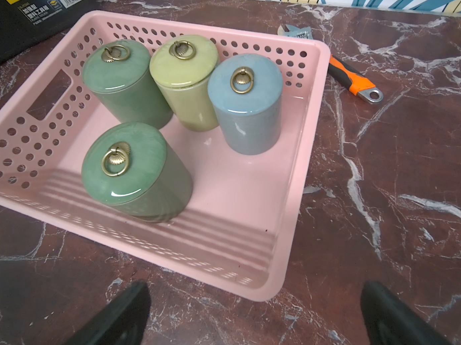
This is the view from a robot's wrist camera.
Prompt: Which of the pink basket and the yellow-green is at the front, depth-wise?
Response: The pink basket.

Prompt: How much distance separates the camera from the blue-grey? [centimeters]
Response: Around 22.0cm.

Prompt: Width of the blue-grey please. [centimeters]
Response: Around 7.1cm.

